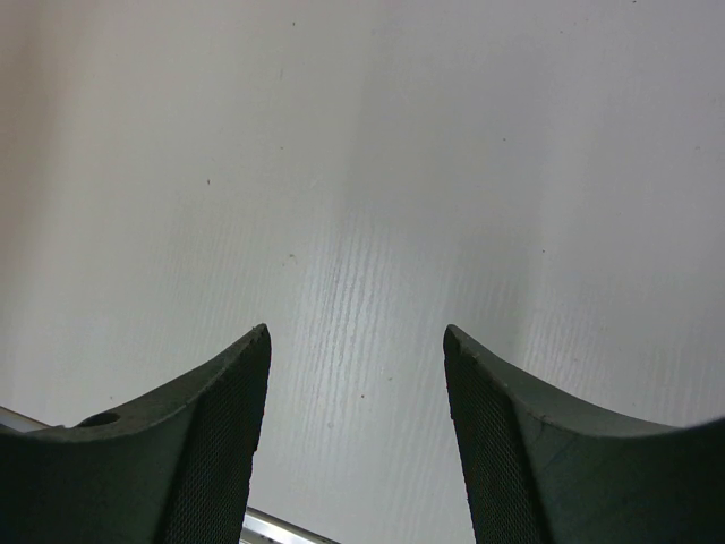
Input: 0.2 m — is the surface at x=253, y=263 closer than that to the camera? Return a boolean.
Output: false
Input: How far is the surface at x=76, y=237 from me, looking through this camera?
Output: ~0.34 m
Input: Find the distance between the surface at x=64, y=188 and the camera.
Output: ~0.35 m
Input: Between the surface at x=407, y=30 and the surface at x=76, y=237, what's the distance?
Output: ~0.29 m
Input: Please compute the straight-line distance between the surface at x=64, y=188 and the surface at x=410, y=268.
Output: ~0.29 m
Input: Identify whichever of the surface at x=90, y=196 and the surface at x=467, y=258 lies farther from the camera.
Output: the surface at x=90, y=196
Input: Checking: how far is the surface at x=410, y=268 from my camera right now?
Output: ~0.26 m
